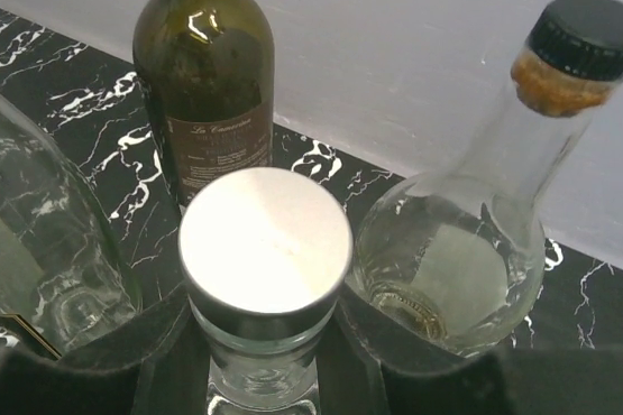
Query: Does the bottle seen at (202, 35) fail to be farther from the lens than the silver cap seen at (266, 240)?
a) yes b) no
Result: b
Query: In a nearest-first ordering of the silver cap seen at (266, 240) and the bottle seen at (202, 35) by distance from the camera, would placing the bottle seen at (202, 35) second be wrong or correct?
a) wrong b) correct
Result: b
